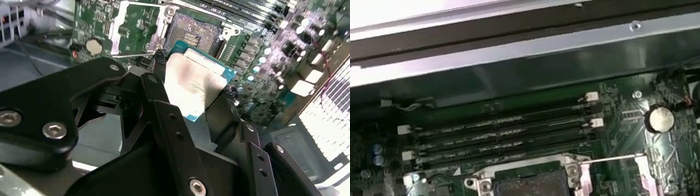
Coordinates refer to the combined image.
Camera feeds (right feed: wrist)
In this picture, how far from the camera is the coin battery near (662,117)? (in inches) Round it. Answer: Around 11 in
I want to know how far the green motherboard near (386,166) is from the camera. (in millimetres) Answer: Around 288 mm
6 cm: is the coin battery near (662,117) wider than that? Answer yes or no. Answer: No
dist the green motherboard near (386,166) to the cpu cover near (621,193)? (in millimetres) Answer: Around 191 mm
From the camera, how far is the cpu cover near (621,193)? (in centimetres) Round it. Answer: Around 29 cm
